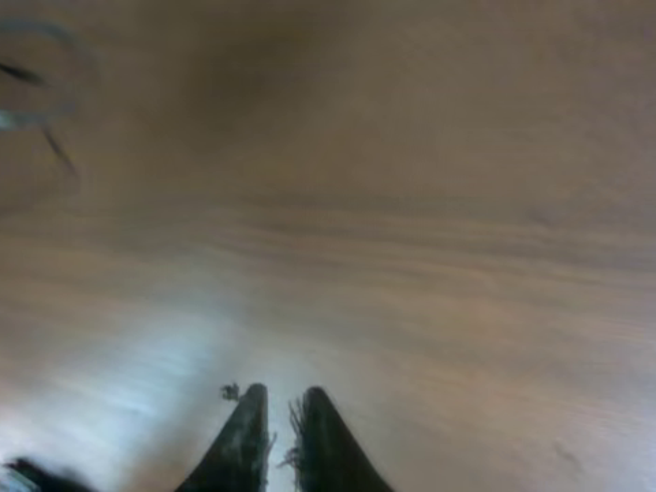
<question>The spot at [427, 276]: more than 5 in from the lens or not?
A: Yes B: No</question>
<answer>A</answer>
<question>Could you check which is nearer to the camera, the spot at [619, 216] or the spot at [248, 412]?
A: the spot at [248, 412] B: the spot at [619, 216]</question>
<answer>A</answer>
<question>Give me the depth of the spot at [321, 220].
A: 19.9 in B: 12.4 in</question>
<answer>B</answer>
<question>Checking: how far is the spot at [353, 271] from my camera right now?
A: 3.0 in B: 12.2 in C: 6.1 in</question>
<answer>B</answer>
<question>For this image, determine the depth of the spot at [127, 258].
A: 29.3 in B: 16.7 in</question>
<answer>B</answer>
